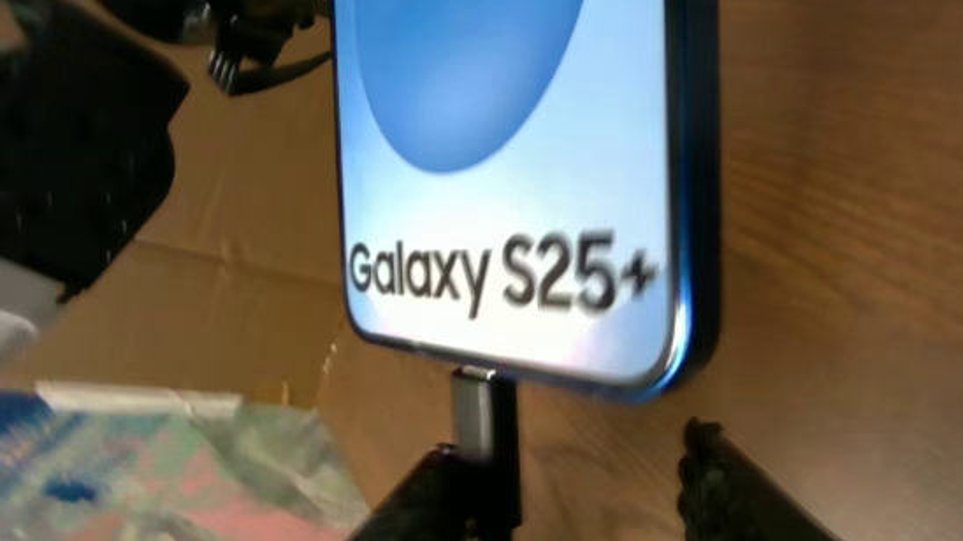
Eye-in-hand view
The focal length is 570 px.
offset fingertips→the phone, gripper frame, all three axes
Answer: 0.3 cm to the left / 6.5 cm up / 0.1 cm forward
